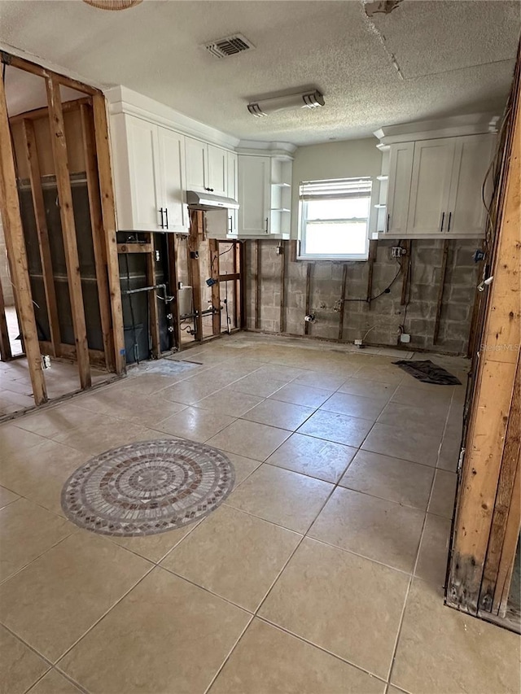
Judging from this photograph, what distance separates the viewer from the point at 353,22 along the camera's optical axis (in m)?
2.45

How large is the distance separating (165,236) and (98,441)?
2.88m

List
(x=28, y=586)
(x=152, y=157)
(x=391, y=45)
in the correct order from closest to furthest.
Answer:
(x=28, y=586)
(x=391, y=45)
(x=152, y=157)

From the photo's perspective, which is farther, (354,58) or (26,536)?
(354,58)

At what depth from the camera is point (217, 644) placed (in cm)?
139

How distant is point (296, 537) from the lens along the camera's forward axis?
192 centimetres

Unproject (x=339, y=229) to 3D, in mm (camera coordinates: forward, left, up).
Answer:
(5543, -1140, 1702)

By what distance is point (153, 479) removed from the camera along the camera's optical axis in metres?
2.35

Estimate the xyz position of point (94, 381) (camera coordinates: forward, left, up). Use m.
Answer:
(4.01, 1.75, -0.37)

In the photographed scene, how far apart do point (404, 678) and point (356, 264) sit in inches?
188

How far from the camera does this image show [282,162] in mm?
5625

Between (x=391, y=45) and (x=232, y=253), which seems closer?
(x=391, y=45)

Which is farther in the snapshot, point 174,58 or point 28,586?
point 174,58

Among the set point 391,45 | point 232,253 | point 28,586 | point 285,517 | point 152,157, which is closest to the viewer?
point 28,586

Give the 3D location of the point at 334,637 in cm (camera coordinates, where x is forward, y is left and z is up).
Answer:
(142, -27, -108)

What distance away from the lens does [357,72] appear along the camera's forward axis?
10.4ft

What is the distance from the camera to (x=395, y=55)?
286cm

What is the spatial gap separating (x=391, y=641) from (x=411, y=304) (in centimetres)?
439

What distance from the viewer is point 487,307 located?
1435mm

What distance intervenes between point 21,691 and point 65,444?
1.72 meters

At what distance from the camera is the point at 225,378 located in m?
4.20

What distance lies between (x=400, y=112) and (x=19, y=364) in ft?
17.0

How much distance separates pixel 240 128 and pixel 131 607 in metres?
4.96
